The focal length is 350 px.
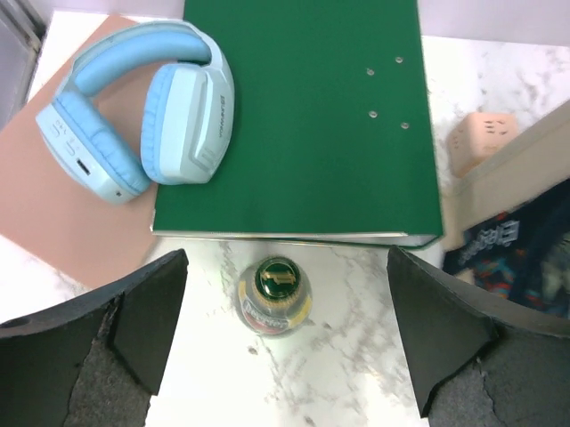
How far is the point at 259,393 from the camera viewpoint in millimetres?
338

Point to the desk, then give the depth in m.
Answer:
[356,374], 0.349 m

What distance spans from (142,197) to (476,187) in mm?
345

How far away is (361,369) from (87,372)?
322mm

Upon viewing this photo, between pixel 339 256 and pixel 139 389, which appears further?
pixel 339 256

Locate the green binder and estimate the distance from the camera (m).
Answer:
(293, 116), 0.375 m

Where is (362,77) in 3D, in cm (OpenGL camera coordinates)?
(8.0, 15.0, -38.1)

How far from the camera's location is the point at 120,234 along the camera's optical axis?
35.2cm

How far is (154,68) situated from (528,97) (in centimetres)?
49.1

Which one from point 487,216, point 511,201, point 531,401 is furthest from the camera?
point 487,216

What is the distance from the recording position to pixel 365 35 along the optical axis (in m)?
0.398

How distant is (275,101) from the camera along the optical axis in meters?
0.383

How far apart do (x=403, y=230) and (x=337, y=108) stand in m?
0.148

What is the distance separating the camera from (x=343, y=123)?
0.367 metres

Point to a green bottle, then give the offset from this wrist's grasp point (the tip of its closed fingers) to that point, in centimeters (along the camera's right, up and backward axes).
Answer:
(274, 293), offset (-0.6, -2.3, -3.6)

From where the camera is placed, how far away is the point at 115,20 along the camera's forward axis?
465mm

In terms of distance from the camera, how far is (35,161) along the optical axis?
1.260 ft

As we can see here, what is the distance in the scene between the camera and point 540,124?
10.48 inches

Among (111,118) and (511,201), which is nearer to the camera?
(511,201)

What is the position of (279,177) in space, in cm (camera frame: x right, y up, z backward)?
(-1.1, 3.8, -35.7)
